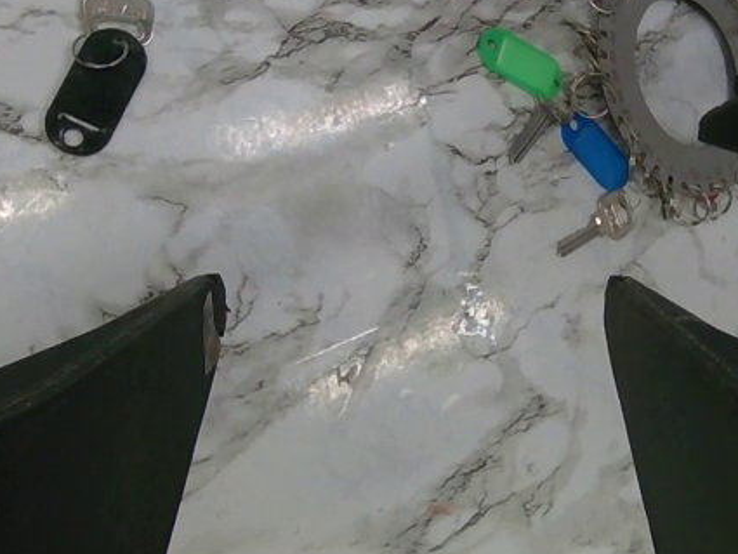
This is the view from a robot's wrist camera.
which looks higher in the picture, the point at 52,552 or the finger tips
the finger tips
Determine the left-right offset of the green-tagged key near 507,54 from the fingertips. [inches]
right 1.5
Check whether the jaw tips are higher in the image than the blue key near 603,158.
no
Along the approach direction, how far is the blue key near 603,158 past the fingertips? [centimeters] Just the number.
16.1
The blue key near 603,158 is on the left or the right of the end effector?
right
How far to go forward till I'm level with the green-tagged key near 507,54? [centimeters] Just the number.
18.4
